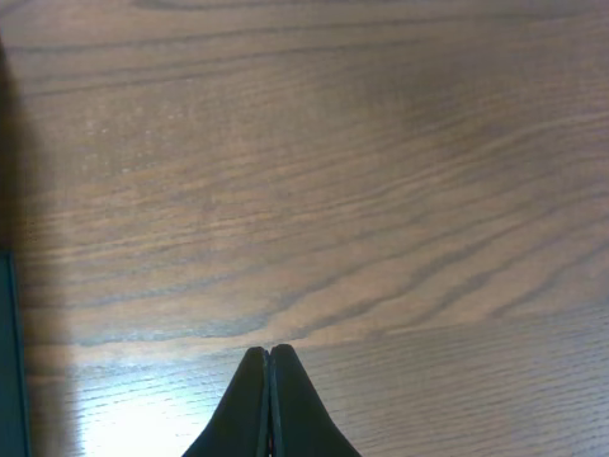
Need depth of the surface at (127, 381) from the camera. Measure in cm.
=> 26.2
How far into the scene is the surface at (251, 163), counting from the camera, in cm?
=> 27.4
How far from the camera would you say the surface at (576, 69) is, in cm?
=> 28.7
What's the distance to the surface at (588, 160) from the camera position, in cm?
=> 28.4
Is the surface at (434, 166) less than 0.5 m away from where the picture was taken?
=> Yes
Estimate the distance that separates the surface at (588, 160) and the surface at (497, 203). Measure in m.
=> 0.065
